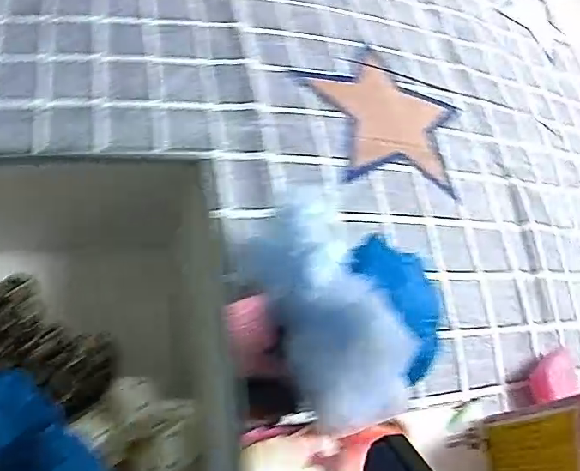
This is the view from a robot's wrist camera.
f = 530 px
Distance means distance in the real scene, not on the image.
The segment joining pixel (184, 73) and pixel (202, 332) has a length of eight inches.
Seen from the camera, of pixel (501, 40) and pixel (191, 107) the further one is pixel (501, 40).
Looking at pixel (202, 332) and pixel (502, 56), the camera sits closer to pixel (202, 332).
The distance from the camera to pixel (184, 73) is fourteen inches.
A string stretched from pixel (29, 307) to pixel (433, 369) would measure ten inches.
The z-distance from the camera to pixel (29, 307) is nine inches.
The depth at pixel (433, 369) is thirteen inches.
